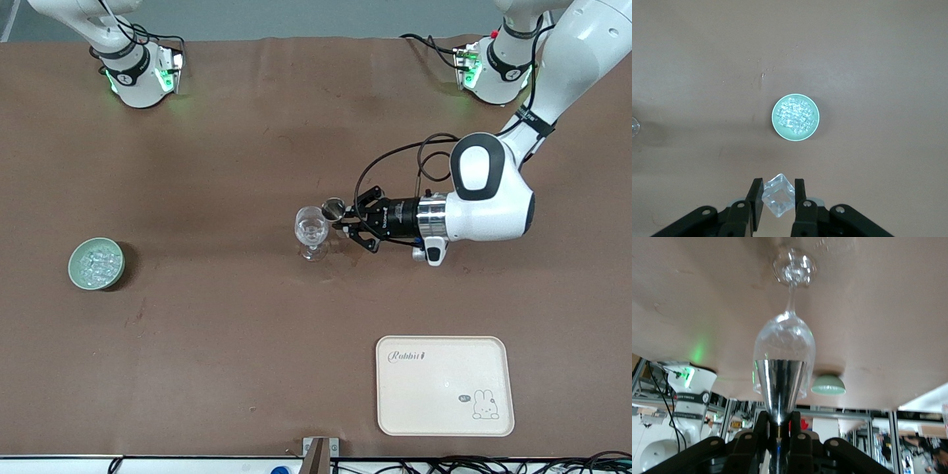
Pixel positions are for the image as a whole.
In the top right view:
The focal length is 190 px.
the heaped ice @ 795,116 real width: 4 inches
object width the pale green bowl @ 788,132: 5 inches
the heaped ice @ 795,116 depth from viewpoint: 22 inches
